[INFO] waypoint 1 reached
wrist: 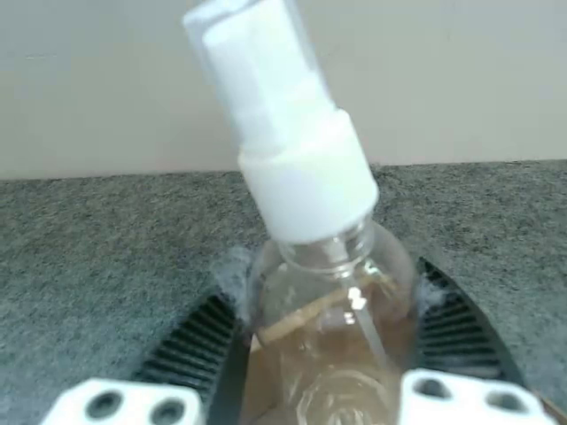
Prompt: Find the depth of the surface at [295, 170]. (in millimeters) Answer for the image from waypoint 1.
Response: Looks like 65 millimetres.

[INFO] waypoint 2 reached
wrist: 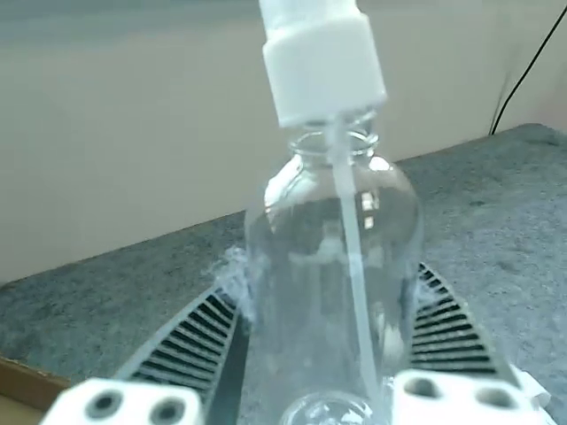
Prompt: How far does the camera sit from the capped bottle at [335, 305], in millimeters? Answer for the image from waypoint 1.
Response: It's 92 millimetres away.

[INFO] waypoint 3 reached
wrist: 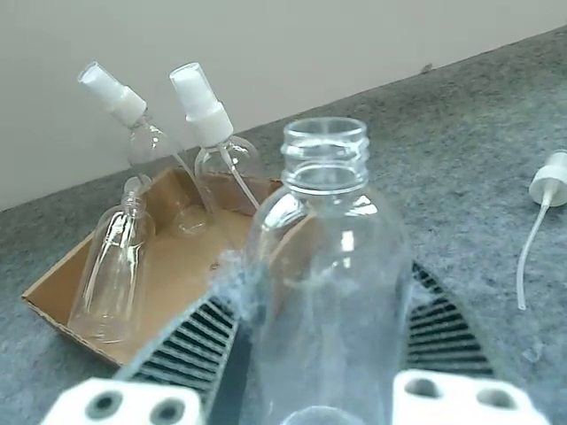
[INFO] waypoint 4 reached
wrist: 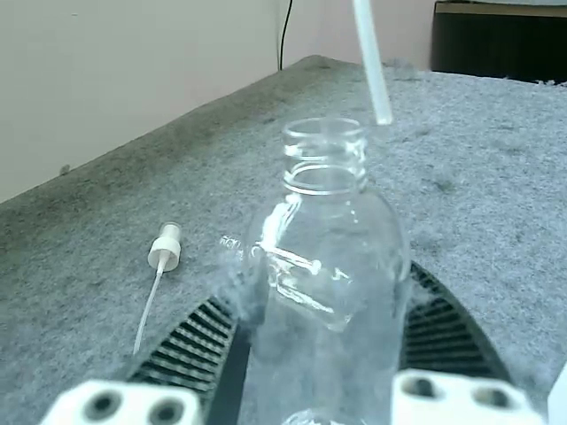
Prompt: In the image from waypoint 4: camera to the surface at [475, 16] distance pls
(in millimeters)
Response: It's about 1026 millimetres away.

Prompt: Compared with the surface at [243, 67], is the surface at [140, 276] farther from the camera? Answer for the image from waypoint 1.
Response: yes

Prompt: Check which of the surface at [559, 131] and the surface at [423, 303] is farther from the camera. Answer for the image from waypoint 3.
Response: The surface at [559, 131] is more distant.

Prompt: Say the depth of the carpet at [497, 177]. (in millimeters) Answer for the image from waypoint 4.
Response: It's roughly 366 millimetres from the lens.

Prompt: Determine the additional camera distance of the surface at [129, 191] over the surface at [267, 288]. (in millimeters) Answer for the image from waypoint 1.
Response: 186 millimetres behind.

